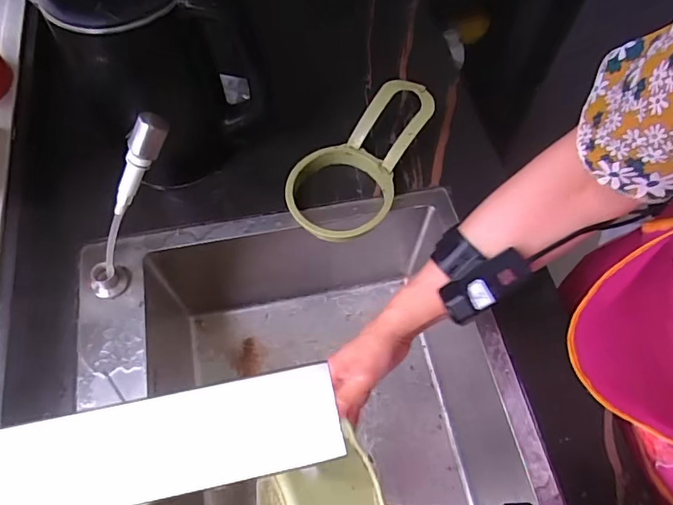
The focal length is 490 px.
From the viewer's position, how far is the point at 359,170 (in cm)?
62.8

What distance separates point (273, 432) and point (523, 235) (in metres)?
0.33

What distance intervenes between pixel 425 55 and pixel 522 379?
89.7 centimetres

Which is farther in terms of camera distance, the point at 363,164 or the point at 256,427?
the point at 363,164

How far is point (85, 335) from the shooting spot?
51.9 cm

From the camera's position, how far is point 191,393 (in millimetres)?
151

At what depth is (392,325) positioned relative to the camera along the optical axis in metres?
0.45

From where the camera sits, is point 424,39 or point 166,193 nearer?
point 166,193

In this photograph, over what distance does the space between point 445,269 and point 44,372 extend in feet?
1.36

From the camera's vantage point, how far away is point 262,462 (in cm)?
14.1

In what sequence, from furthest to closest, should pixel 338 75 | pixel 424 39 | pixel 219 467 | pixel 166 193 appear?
pixel 424 39
pixel 338 75
pixel 166 193
pixel 219 467

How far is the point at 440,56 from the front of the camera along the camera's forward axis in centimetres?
119.3

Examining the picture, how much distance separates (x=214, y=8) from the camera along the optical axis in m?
0.46

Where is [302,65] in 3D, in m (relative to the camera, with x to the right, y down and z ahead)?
(-0.062, -0.343, 0.901)

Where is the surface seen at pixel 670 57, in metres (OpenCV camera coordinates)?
(0.193, -0.113, 0.284)

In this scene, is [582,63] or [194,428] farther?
[582,63]

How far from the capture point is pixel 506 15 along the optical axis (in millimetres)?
1141

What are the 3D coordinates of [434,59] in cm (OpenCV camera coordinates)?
(23.7, -46.7, 119.1)

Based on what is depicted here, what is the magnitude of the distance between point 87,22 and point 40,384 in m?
0.35

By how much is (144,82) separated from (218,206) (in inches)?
6.99

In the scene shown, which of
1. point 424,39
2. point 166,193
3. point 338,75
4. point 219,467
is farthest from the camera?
point 424,39

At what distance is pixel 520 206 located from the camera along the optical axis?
413 mm

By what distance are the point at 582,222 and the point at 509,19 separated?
923mm
